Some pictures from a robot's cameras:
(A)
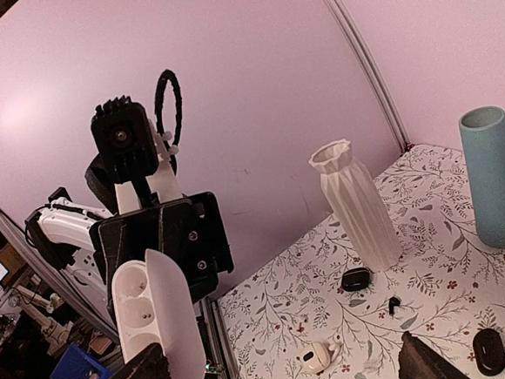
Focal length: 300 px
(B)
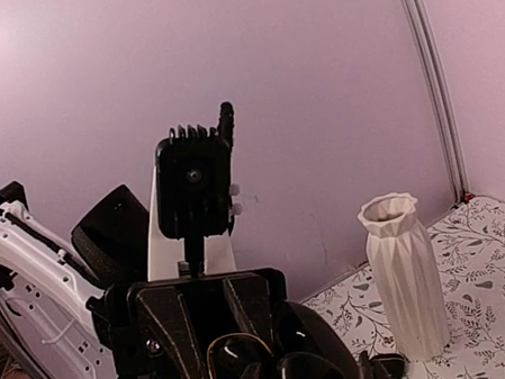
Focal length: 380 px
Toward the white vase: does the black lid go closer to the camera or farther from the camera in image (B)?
farther

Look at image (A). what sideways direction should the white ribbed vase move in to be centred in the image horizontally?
left

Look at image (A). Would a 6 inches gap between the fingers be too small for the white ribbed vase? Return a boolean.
false

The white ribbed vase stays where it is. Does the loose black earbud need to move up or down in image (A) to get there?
up

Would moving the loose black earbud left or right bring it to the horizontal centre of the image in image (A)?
left

